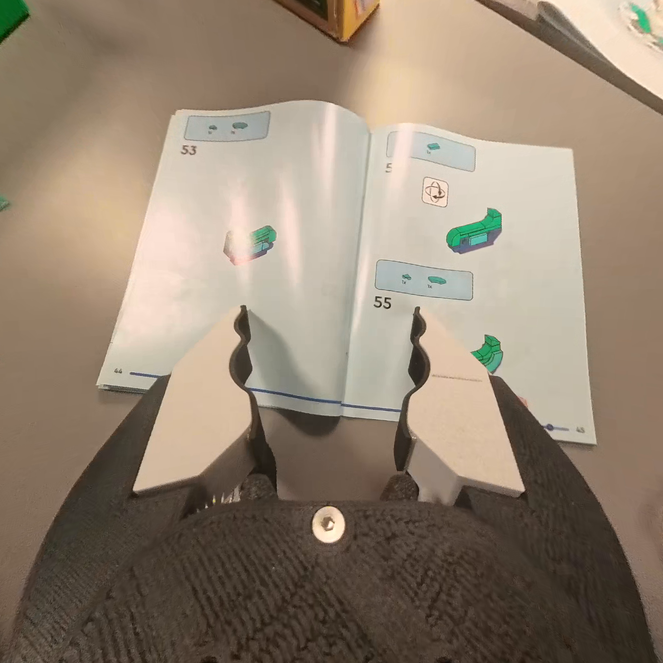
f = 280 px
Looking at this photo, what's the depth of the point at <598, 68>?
~18.1 centimetres

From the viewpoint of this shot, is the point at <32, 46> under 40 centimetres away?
yes

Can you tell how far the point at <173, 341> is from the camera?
~14.8 centimetres

